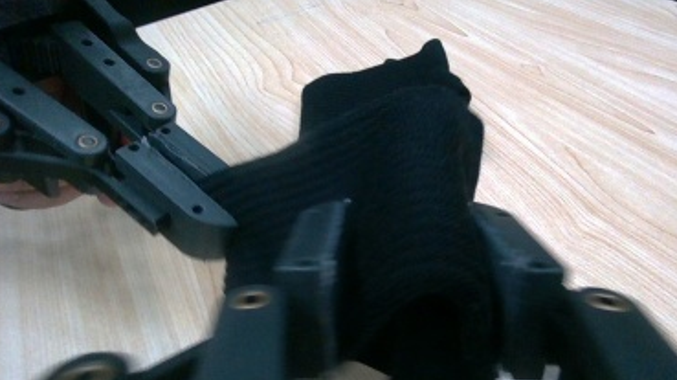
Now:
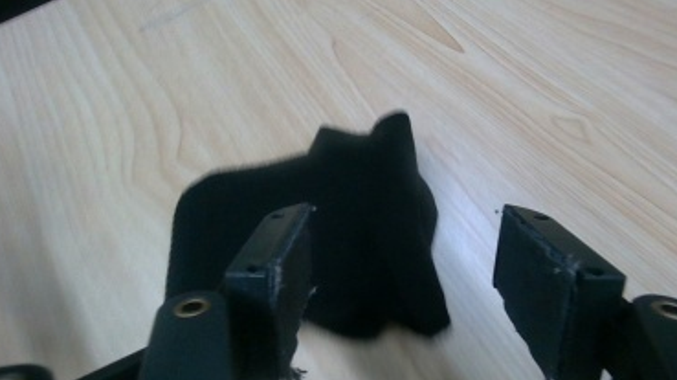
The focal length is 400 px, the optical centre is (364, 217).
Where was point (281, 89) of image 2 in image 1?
[355, 51]
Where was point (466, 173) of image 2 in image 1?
[472, 86]
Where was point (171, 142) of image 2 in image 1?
[287, 73]
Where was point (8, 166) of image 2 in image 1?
[180, 84]
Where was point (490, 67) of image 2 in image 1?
[484, 43]
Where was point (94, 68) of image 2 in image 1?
[229, 41]
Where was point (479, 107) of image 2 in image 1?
[478, 60]
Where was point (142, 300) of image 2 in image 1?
[279, 139]
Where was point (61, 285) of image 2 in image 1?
[226, 134]
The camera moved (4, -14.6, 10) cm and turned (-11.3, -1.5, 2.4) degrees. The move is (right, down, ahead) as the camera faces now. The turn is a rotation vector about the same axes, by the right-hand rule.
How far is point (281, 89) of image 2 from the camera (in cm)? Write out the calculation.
Same point in image 1: (355, 51)
Lens distortion: small
Without the rotation = (355, 51) rotated by (11.3, 1.5, -2.4) degrees = (356, -51)
Parallax in y = -51 - 89 = -140 px
Pixels from centre = -51 - 217 = -268 px
Depth = (focal length * move down - pixels from centre * move ahead) / parallax = (400 * (-14.6) - (-268) * 10) / (-140) = (-5840 - (-2680)) / (-140) = -3160 / (-140) = 22.6 cm
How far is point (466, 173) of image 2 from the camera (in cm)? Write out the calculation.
Same point in image 1: (472, 86)
Lens distortion: small
Without the rotation = (472, 86) rotated by (11.3, 1.5, -2.4) degrees = (486, -15)
Parallax in y = -15 - 173 = -188 px
Pixels from centre = -15 - 217 = -232 px
Depth = (focal length * move down - pixels from centre * move ahead) / parallax = (400 * (-14.6) - (-232) * 10) / (-188) = (-5840 - (-2320)) / (-188) = -3520 / (-188) = 18.7 cm
